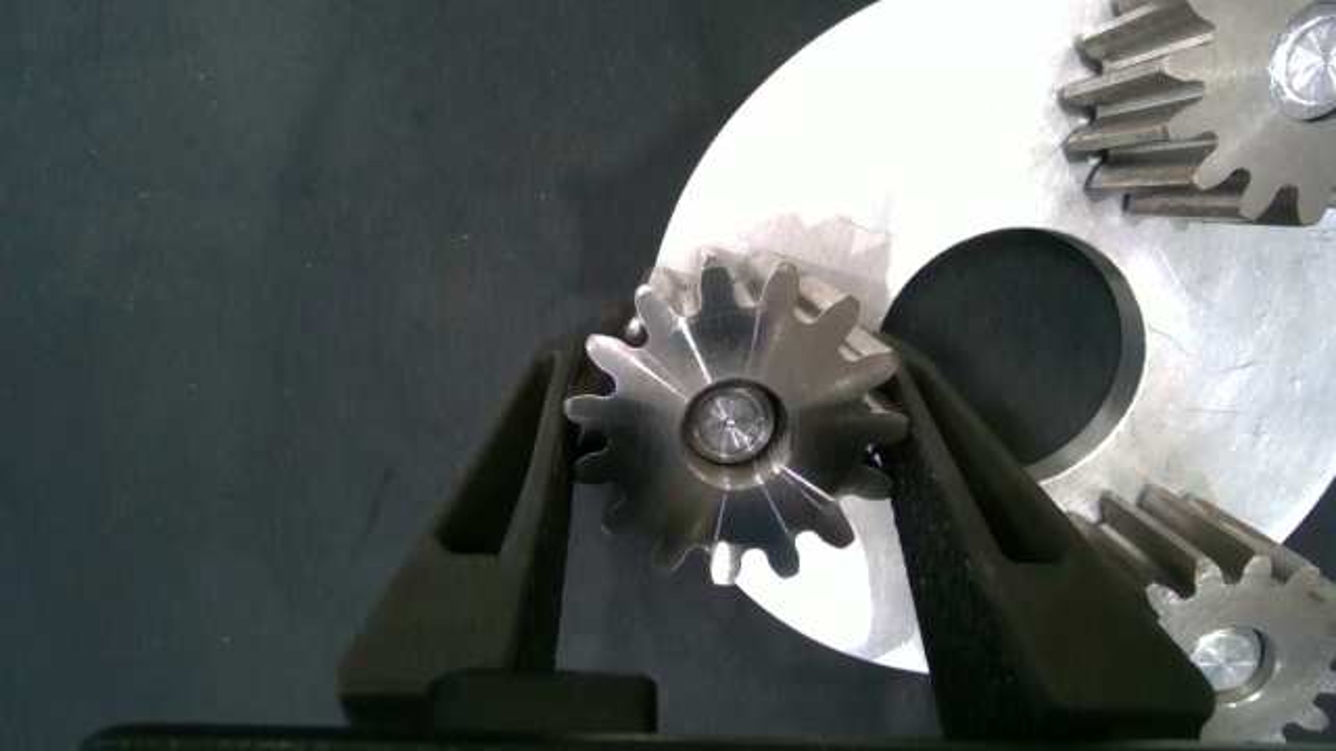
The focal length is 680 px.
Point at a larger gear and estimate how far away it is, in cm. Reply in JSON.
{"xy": [731, 434], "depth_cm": 10.1}
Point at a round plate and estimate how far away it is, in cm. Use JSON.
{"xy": [1232, 355], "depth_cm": 12.3}
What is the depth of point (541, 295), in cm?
12.9
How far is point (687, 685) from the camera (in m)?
0.151
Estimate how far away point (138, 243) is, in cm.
12.9
